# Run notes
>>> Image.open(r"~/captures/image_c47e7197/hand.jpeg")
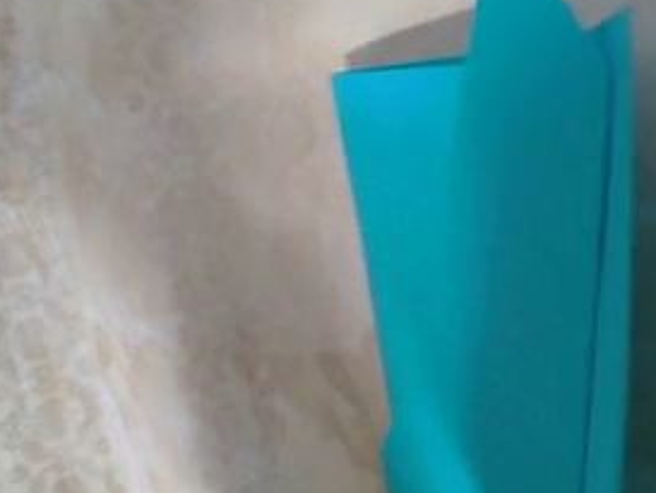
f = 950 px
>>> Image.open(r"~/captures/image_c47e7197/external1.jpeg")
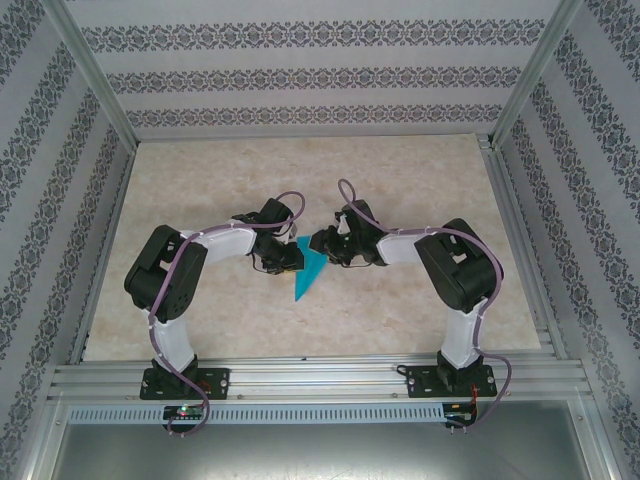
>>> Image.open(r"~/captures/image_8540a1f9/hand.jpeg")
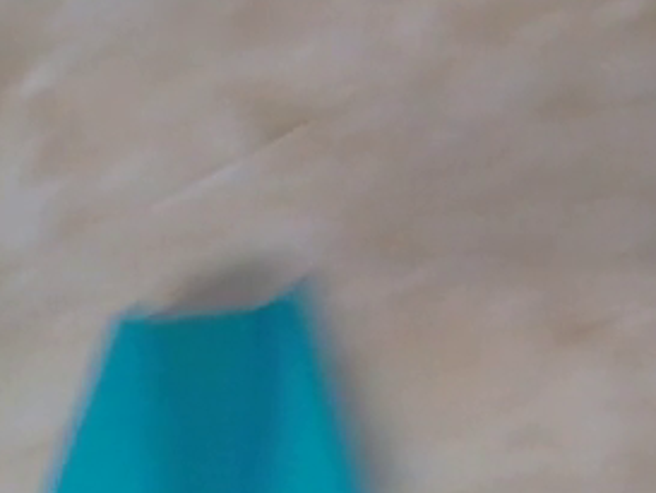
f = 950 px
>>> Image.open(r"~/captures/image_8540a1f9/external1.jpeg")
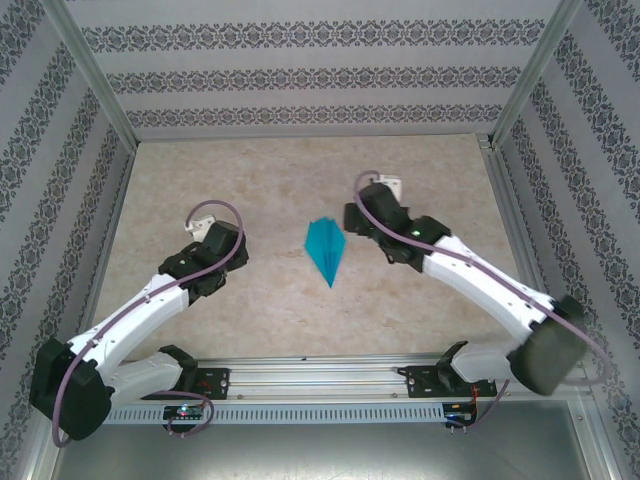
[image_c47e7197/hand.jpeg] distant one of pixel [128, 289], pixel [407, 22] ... pixel [128, 289]
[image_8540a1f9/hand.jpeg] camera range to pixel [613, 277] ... 12 inches
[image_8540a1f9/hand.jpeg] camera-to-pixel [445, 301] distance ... 13 inches
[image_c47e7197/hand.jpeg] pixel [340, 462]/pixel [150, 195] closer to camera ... pixel [340, 462]
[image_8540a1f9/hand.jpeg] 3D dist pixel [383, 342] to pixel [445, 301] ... 1 inch
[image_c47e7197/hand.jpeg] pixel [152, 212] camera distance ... 8 inches
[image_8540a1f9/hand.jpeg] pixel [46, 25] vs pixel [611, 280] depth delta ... 4 inches
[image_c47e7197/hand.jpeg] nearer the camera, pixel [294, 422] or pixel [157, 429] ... pixel [294, 422]
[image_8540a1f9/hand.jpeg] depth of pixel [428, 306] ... 13 inches
